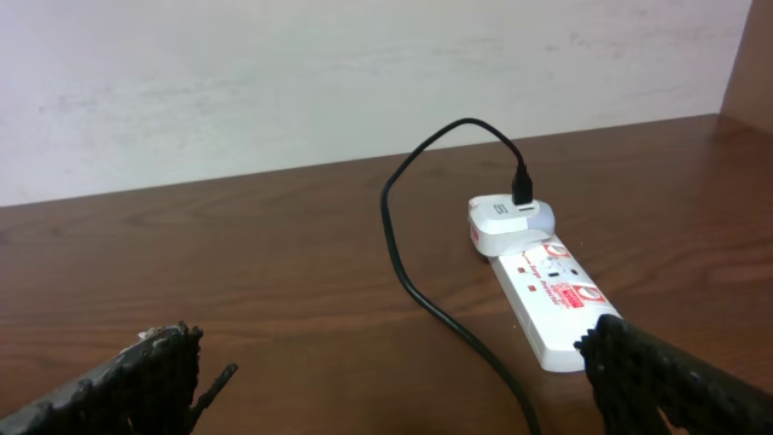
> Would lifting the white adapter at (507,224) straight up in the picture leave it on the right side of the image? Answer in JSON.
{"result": "yes"}
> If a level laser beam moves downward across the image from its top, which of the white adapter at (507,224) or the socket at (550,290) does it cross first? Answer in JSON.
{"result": "the white adapter"}
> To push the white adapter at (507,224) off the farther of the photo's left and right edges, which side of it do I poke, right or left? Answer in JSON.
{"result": "right"}
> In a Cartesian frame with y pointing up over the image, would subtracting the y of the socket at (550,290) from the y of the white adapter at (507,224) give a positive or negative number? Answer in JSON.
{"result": "positive"}
